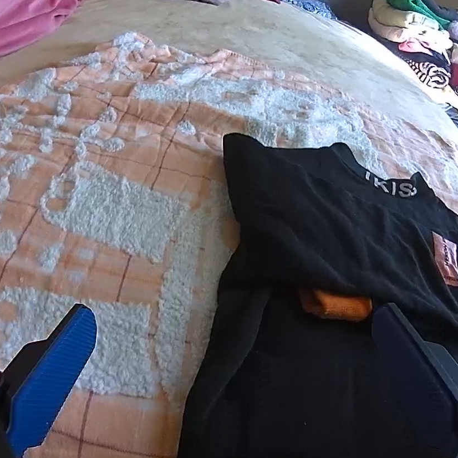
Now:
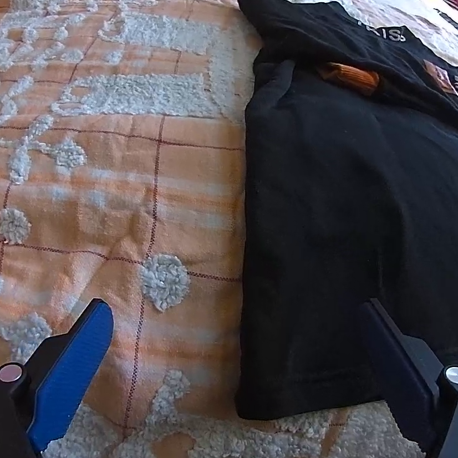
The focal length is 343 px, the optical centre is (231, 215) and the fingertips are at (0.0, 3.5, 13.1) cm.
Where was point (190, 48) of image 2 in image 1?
[144, 249]
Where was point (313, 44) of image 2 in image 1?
[297, 262]
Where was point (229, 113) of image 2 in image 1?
[172, 383]
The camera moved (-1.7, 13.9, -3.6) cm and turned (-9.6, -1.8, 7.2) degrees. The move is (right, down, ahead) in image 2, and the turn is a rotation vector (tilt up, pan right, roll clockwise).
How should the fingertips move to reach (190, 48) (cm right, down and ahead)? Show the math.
Same point in image 1: (144, 249)
Lens distortion: too large to triangulate
Depth ≈ 27.7 cm
Right of the camera ≈ -3.6 cm
Down from the camera ≈ -14.8 cm
Offset = (right, down, depth) - fingertips = (-3.6, -14.8, 27.7) - (0.0, 3.5, 13.1) = (-3.6, -18.3, 14.6) cm
If I closed now, would that point be between the fingertips? no
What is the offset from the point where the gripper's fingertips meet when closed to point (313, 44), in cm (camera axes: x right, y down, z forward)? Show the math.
Same point in image 1: (297, 262)
Lens distortion: too large to triangulate
Depth ≈ 26.8 cm
Right of the camera ≈ 7.2 cm
Down from the camera ≈ -15.1 cm
Offset = (right, down, depth) - fingertips = (7.2, -15.1, 26.8) - (0.0, 3.5, 13.1) = (7.2, -18.6, 13.7) cm
If I closed now, would that point be between the fingertips? no
